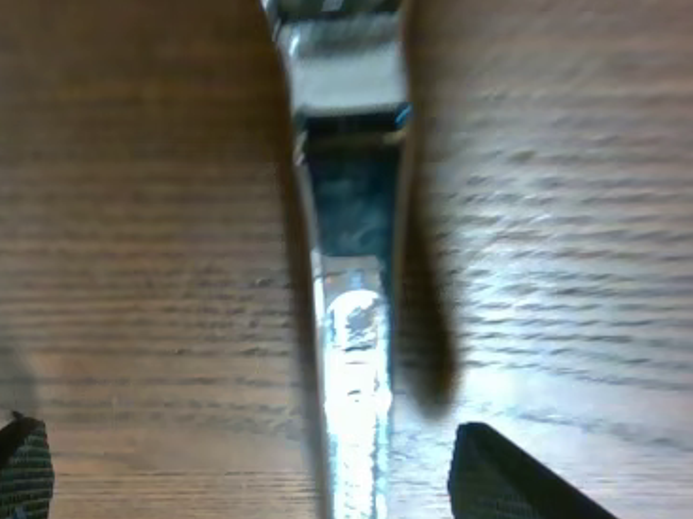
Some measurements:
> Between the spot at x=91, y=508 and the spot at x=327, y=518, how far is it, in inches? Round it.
2 inches
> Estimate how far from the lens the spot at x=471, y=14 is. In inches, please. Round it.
3 inches
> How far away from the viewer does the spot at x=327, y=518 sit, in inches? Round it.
5 inches
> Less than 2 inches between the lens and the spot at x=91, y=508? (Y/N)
N
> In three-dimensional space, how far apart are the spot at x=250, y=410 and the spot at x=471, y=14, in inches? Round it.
3 inches
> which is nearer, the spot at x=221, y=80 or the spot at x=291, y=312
The spot at x=221, y=80
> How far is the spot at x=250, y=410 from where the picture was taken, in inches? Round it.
4 inches
